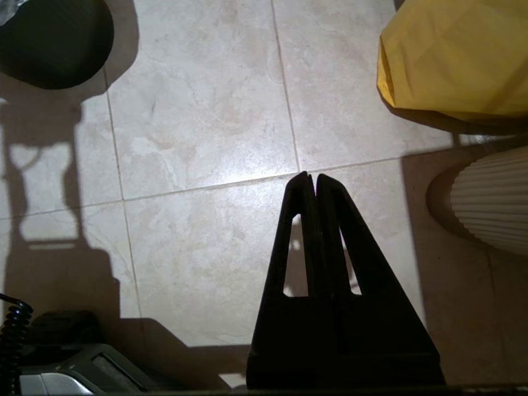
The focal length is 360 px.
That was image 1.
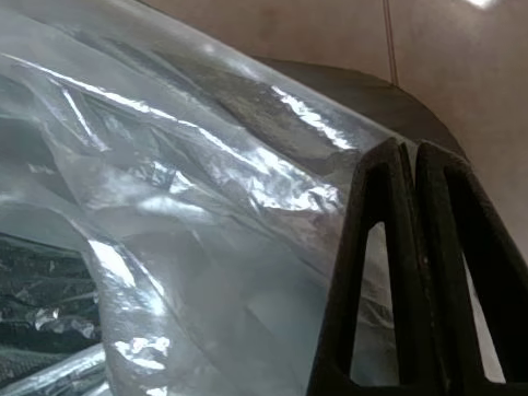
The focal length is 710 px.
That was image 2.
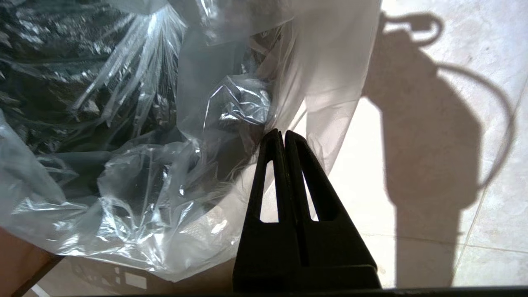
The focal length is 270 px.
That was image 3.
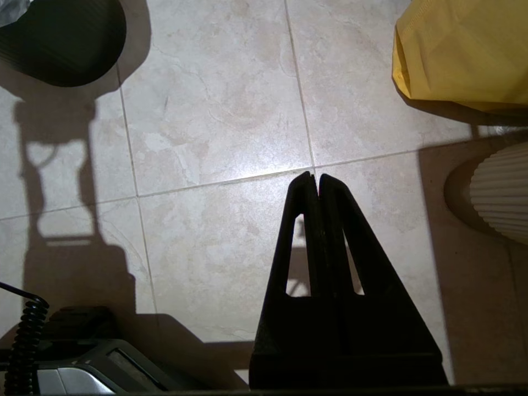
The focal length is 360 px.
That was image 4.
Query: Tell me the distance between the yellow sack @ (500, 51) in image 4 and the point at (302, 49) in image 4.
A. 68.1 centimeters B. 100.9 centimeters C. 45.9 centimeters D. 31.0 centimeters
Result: D
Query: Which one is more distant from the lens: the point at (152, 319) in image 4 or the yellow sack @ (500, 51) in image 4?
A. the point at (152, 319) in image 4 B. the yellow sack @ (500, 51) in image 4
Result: A
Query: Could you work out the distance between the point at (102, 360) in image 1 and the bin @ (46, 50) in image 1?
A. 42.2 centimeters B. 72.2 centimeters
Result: A
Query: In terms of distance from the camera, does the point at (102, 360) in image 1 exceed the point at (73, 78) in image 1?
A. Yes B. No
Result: B
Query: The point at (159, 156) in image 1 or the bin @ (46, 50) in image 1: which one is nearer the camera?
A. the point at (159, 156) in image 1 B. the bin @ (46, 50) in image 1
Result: B
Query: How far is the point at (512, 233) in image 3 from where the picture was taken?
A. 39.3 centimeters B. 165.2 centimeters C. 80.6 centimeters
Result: A
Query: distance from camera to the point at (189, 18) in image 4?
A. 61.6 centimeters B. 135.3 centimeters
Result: A
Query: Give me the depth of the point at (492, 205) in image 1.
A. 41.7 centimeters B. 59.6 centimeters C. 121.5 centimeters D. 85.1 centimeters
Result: A
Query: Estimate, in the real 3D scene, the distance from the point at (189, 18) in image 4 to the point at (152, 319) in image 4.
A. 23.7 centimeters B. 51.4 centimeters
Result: B
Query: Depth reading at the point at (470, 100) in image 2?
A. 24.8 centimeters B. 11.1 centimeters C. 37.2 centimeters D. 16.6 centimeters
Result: C
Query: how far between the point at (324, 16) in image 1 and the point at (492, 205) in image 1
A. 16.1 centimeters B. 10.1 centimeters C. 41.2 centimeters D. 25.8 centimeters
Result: C
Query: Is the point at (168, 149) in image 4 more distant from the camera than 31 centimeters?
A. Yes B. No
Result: A
